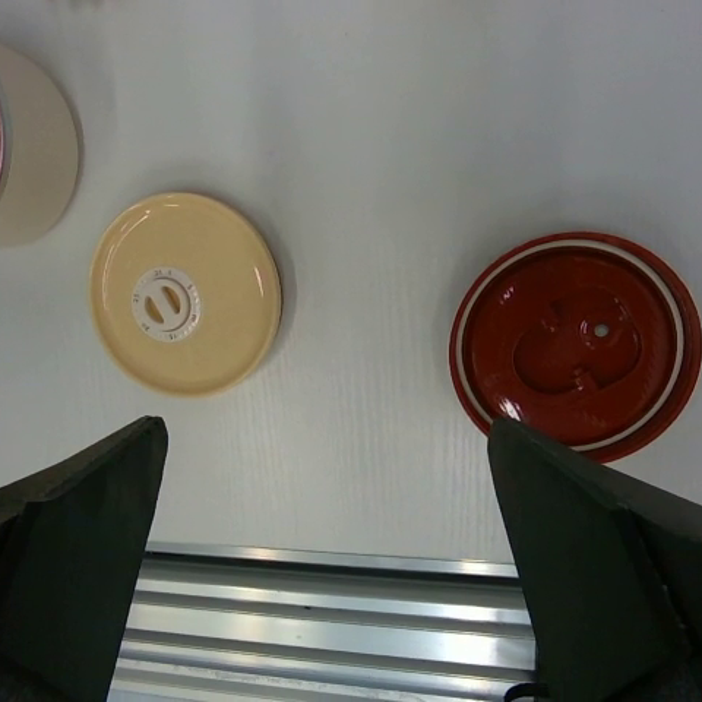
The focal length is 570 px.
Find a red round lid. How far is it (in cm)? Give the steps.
Pixel: (578, 335)
Edge pixels: (460, 311), (698, 371)
Size in the image = sqrt((698 - 460)**2 + (371 - 311)**2) = 245 px
Physical size ~ 11.5 cm
Depth = focal length * physical size / size in the image = 570 * 11.5 / 245 = 26.8 cm
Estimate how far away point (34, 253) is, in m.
0.35
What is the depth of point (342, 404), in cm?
32.3
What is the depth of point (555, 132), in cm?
27.5
